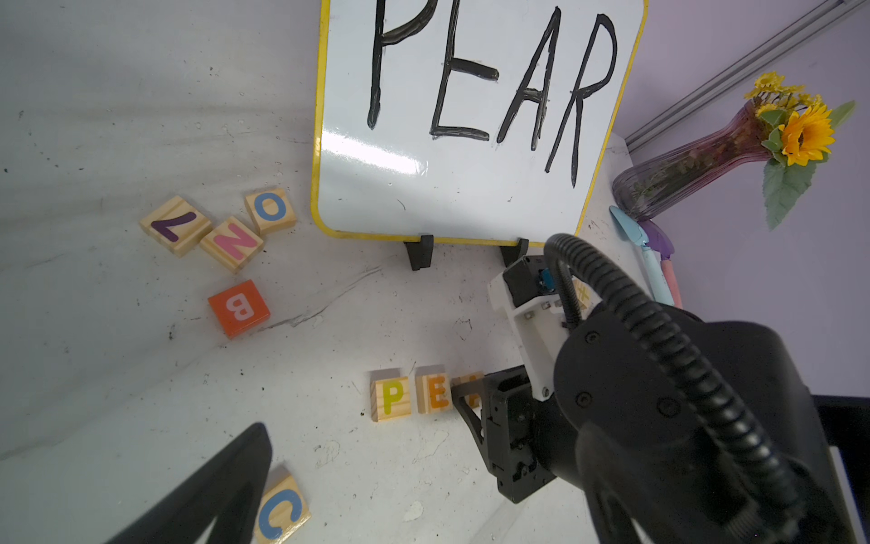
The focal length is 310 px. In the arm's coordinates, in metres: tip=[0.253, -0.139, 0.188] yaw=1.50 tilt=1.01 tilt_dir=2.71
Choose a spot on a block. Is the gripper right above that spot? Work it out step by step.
Block: pixel (176, 223)
Spot straight below the gripper: (314, 432)
Offset right in the image ≈ -0.117 m
Offset up in the image ≈ 0.125 m
Image right, in the arm's axes = (cos(yaw), sin(yaw)) = (cos(1.50), sin(1.50)) = (0.071, 0.997)
Image up, in the arm's axes = (-sin(yaw), cos(yaw)) = (-0.997, 0.071)
Move = offset right × image right + offset up × image up = -0.117 × (0.071, 0.997) + 0.125 × (-0.997, 0.071) = (-0.133, -0.108) m
New position = tip + move = (0.253, -0.139) + (-0.133, -0.108) = (0.120, -0.247) m
Length of the move = √((-0.133)² + (-0.108)²) = 0.171 m
Lined up (within 0.02 m)? 0.171 ≥ 0.02, so no
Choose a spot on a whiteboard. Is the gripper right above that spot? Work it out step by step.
Whiteboard: pixel (412, 172)
Spot straight below the gripper: (314, 432)
Offset right in the image ≈ 0.043 m
Offset up in the image ≈ 0.201 m
Image right, in the arm's axes = (cos(yaw), sin(yaw)) = (cos(1.50), sin(1.50)) = (0.071, 0.997)
Image up, in the arm's axes = (-sin(yaw), cos(yaw)) = (-0.997, 0.071)
Move = offset right × image right + offset up × image up = 0.043 × (0.071, 0.997) + 0.201 × (-0.997, 0.071) = (-0.197, 0.057) m
New position = tip + move = (0.253, -0.139) + (-0.197, 0.057) = (0.056, -0.082) m
Length of the move = √((-0.197)² + 0.057²) = 0.205 m
Lined up (within 0.02 m)? 0.205 ≥ 0.02, so no
